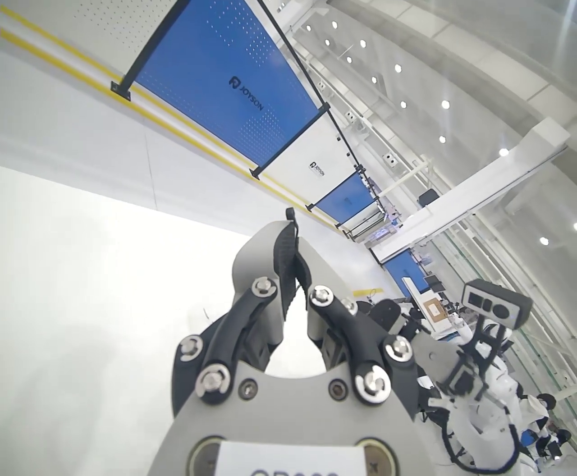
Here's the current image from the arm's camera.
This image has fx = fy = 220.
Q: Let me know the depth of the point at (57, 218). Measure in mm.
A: About 238 millimeters.
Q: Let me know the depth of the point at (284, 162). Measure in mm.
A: About 2815 millimeters.
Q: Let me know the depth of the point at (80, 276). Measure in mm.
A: About 228 millimeters.
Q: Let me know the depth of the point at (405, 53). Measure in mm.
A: About 4212 millimeters.
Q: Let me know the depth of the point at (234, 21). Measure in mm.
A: About 1398 millimeters.
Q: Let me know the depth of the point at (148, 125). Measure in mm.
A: About 1540 millimeters.
